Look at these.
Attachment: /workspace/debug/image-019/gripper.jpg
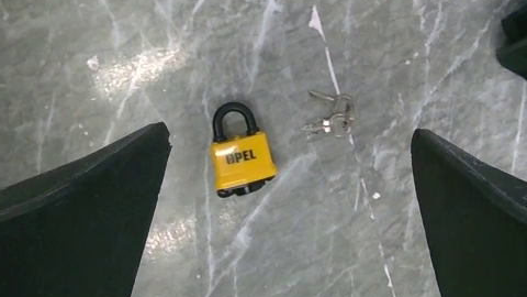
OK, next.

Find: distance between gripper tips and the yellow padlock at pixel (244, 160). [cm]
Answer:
18.5
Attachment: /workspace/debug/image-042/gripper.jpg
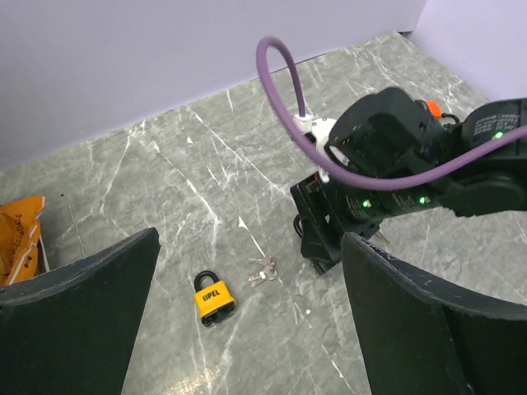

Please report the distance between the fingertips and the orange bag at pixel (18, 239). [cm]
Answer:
40.3
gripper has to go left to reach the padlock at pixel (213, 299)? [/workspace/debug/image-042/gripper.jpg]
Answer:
Yep
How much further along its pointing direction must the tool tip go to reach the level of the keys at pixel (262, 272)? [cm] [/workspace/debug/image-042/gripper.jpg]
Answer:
13.1
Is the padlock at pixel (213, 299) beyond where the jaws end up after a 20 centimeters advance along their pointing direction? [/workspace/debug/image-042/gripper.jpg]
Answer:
Nope
